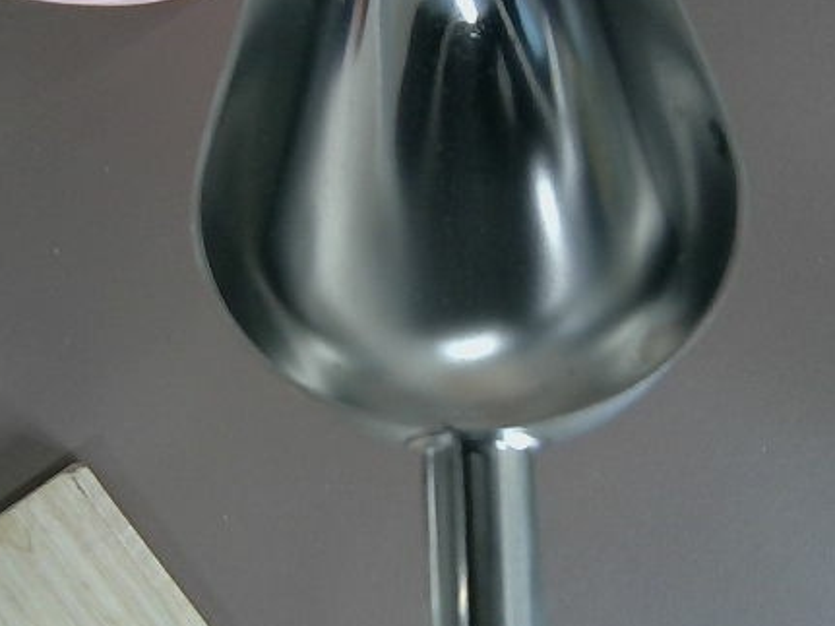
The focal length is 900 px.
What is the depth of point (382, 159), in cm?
14.5
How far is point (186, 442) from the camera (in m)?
0.383
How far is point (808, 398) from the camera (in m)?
0.387
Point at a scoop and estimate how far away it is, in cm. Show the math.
Location: (469, 192)
Endpoints: (239, 324), (718, 289)
Span in pixels = √((718 - 239)² + (324 - 289)²) = 480 px
Real span ≈ 7.8 cm
Depth = focal length · real span / span in pixels = 900 · 7.8 / 480 = 14.6 cm
